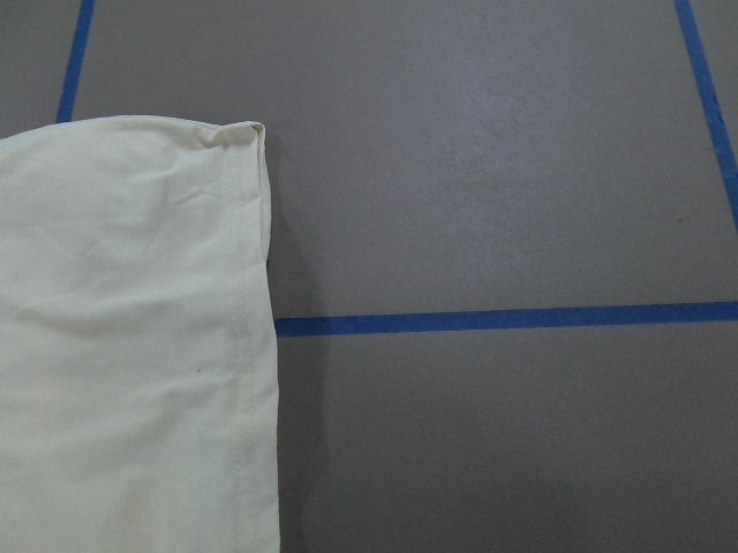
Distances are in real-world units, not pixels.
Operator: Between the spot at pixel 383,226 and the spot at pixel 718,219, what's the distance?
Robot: roughly 18.3 cm
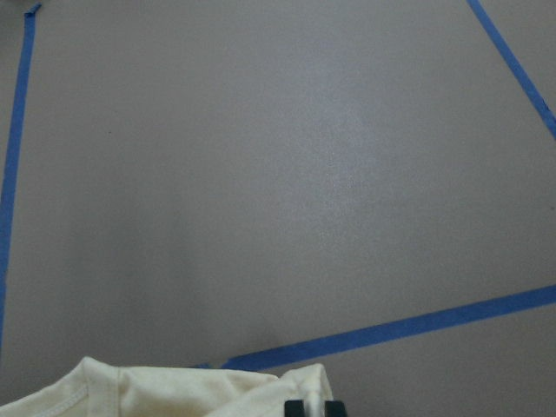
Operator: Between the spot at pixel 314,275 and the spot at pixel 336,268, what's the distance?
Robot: roughly 1.5 cm
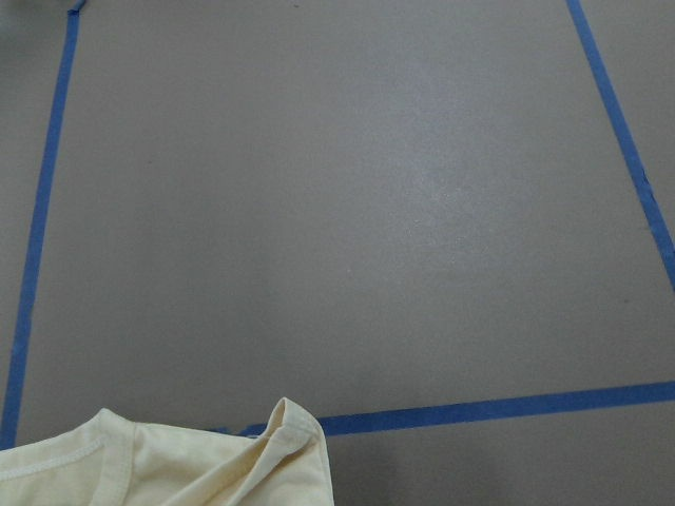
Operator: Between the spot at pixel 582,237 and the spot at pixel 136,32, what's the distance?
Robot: roughly 36.9 cm
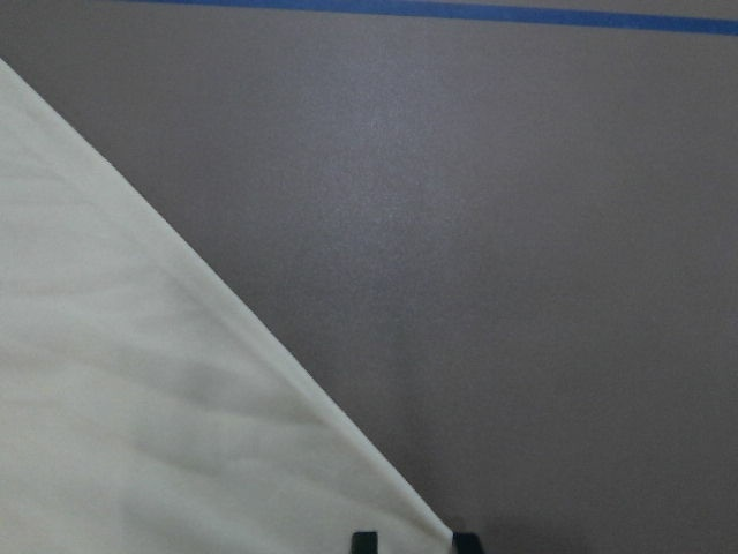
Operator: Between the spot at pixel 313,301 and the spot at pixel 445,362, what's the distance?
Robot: roughly 5.1 cm
